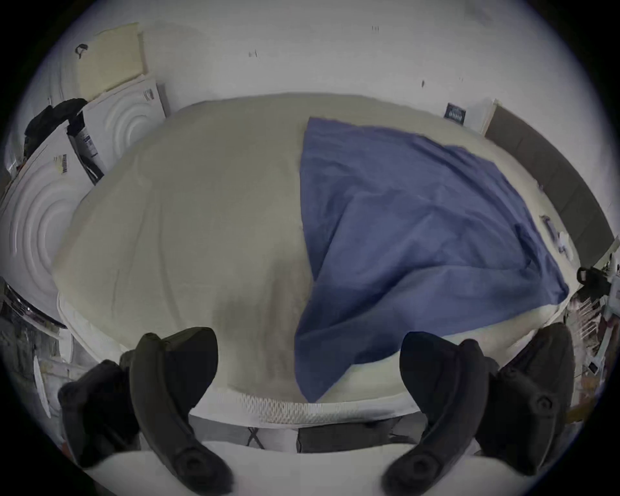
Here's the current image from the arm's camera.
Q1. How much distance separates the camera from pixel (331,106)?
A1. 521 millimetres from the camera.

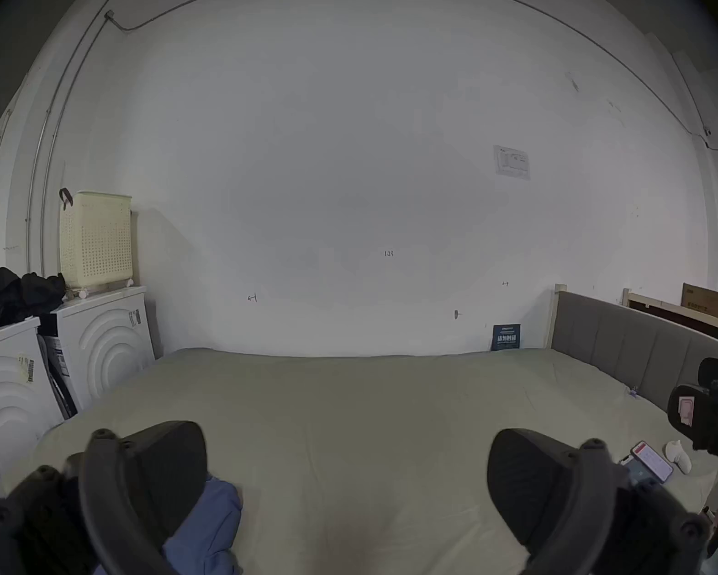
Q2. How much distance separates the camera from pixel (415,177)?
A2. 1122 millimetres from the camera.

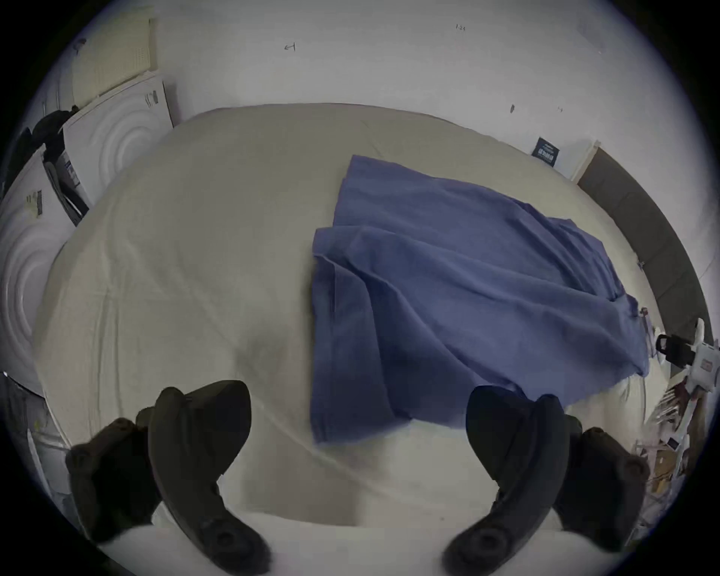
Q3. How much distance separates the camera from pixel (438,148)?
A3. 388 millimetres from the camera.

